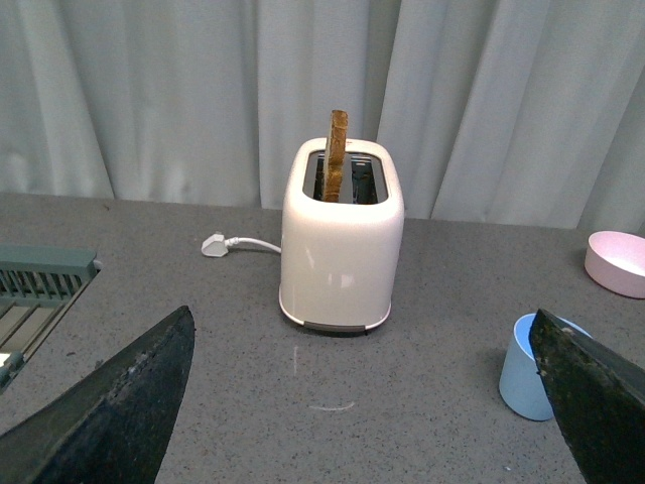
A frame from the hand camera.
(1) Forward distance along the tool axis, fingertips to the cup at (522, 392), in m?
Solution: Roughly 0.184 m ahead of the tips.
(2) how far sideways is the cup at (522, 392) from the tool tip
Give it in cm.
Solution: Best guess: 18.3 cm right.
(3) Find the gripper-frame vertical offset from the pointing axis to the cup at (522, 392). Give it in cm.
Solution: Move 24.6 cm down.
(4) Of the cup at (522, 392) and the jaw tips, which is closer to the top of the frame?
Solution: The jaw tips are nearer the top of the frame than the cup at (522, 392).
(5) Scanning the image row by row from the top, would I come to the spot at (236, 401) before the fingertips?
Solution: No.
